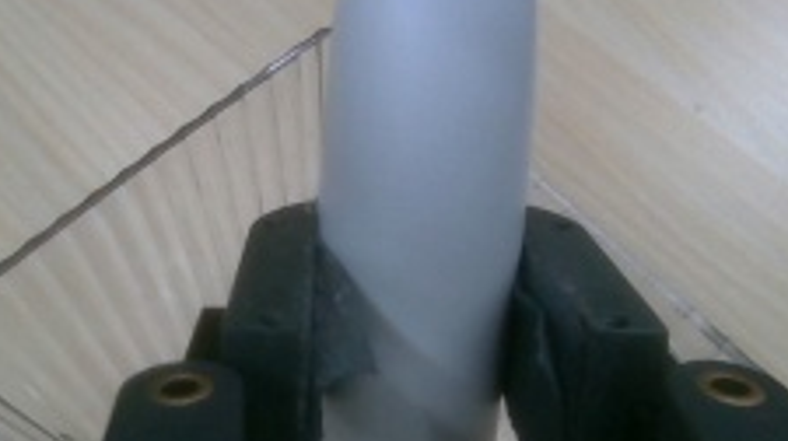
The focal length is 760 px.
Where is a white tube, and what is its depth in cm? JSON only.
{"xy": [429, 96], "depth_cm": 8.2}
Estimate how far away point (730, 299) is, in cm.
23.6
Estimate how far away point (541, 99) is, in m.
0.27
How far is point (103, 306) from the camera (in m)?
0.23
